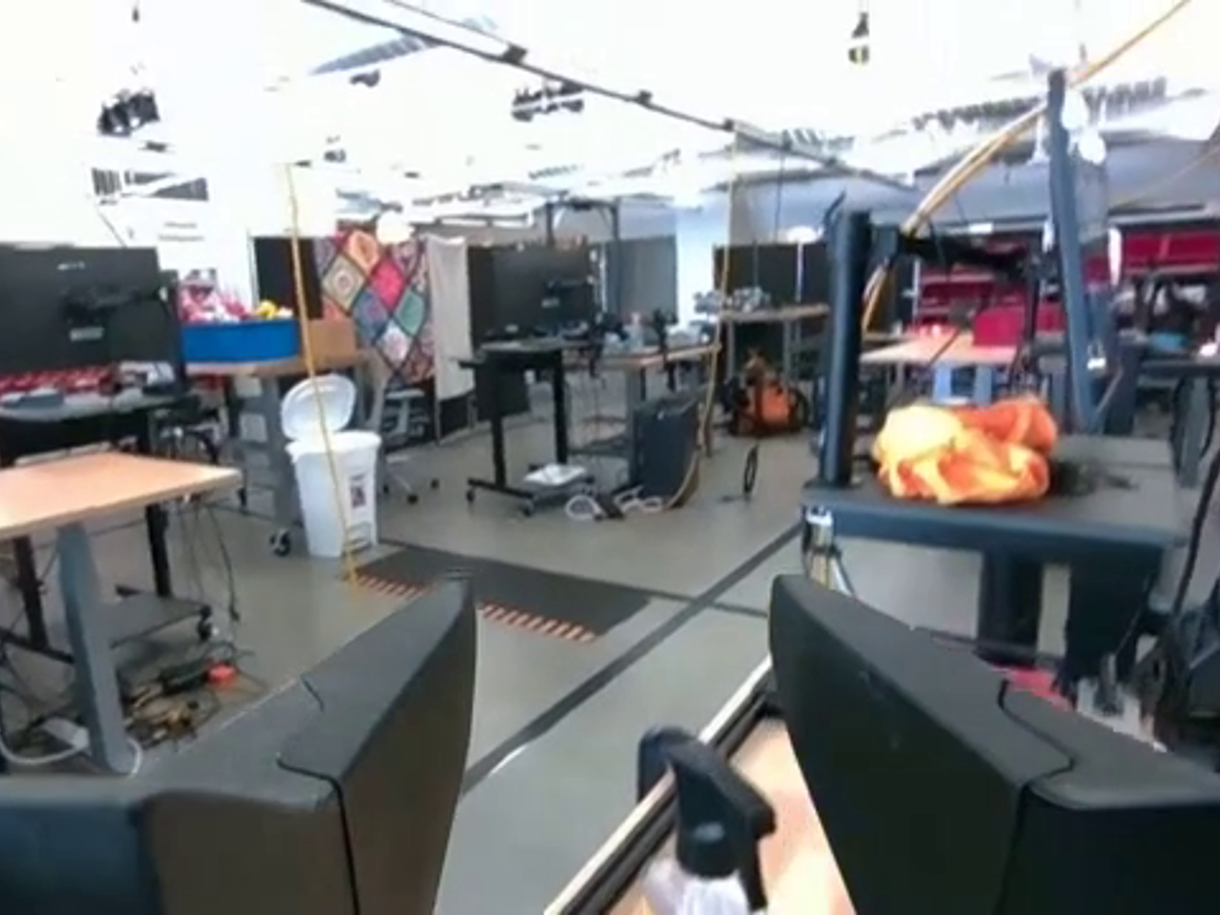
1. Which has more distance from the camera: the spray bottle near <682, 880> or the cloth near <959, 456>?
The cloth
